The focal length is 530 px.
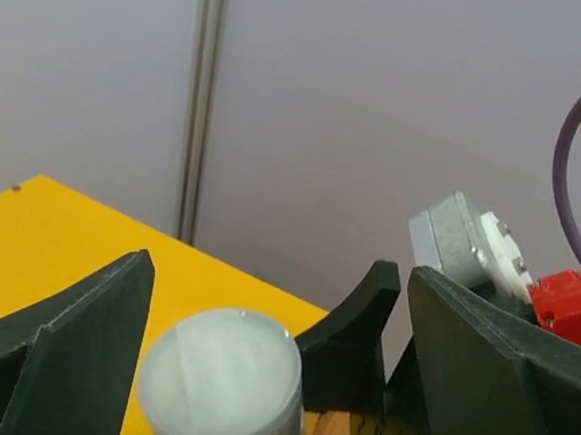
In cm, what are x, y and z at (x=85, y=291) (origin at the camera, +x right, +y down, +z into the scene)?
(-4.3, 1.5, 10.9)

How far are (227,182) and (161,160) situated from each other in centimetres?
11.7

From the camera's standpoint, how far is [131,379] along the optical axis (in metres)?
0.130

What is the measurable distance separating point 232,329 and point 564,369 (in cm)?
16.6

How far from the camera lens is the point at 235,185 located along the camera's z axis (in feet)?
2.848

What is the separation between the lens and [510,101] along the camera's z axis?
1.978 feet

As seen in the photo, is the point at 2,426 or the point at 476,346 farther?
the point at 476,346

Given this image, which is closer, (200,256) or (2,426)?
(2,426)

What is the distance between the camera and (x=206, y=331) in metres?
0.226

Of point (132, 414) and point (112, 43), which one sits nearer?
point (132, 414)

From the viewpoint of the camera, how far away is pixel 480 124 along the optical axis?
2.062 ft

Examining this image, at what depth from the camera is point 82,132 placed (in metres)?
0.652

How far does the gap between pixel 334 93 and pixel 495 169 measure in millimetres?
228

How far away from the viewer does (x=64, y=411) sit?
89 mm

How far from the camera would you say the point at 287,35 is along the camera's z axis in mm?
712

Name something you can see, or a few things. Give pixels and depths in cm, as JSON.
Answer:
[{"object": "can", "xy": [223, 403], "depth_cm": 19.9}]

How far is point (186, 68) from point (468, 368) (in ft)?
2.413

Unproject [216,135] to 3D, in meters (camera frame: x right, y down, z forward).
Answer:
(-0.120, -0.133, 0.846)
